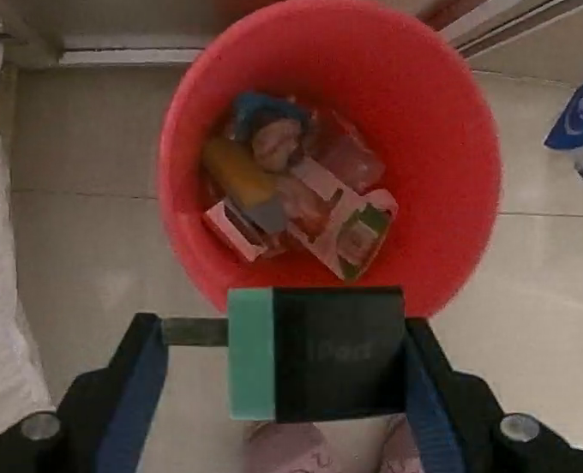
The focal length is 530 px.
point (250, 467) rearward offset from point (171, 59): 7.2 centimeters
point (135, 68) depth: 43.4 centimeters
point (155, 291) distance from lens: 45.8 centimeters
